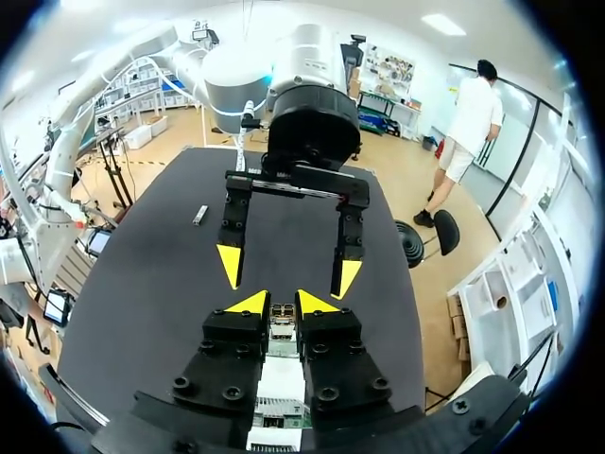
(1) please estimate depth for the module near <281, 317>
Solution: 11.6cm
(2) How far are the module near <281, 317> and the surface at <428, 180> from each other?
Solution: 299.5cm
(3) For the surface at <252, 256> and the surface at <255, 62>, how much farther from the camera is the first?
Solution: 15.1cm
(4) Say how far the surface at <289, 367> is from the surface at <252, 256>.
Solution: 20.4cm
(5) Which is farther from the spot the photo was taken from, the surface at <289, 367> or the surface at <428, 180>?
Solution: the surface at <428, 180>
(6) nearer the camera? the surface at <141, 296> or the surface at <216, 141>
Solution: the surface at <141, 296>
